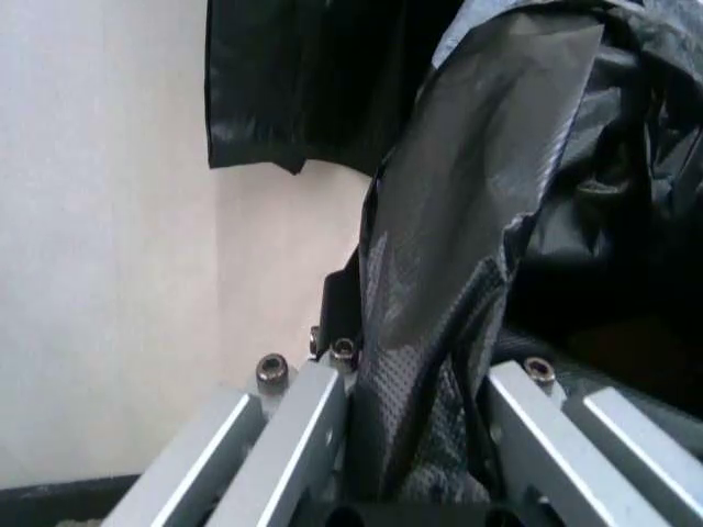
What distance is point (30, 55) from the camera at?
28.8 cm.

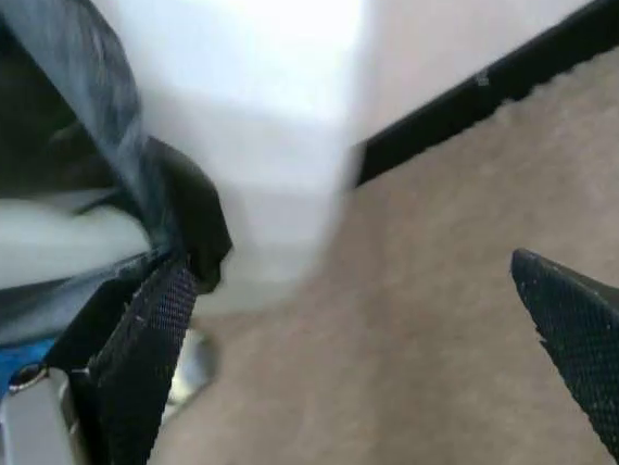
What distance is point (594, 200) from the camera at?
33.4 cm.

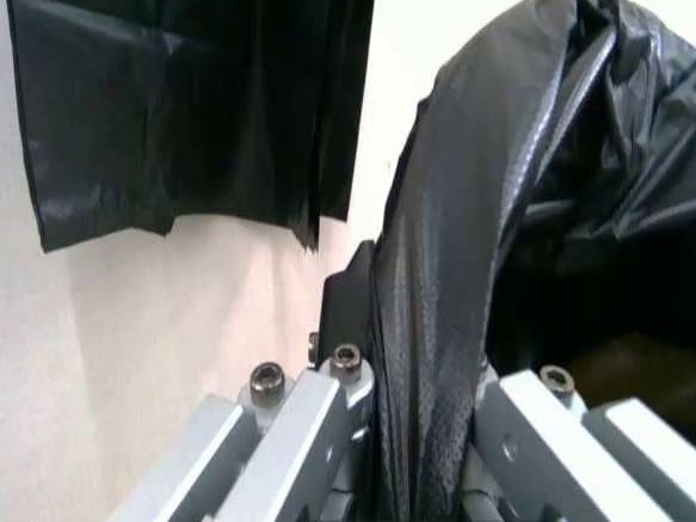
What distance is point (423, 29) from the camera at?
46.1 cm.

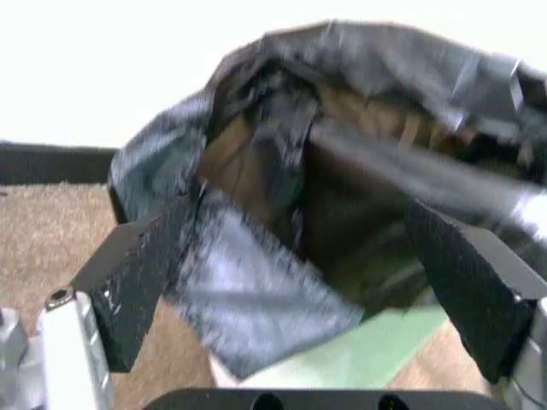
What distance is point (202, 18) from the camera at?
42.5 cm.

